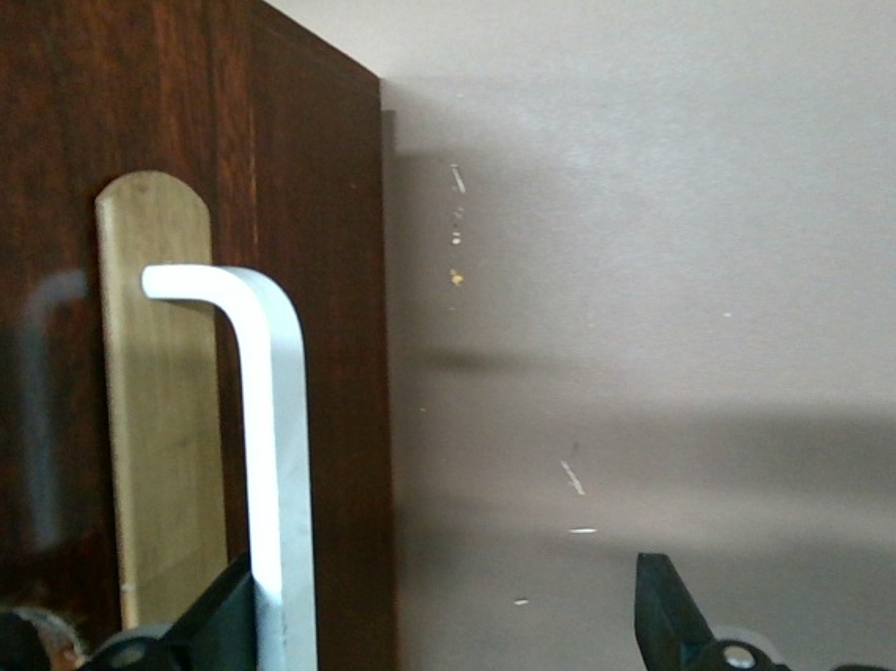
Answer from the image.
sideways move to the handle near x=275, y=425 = 3.8 centimeters to the left
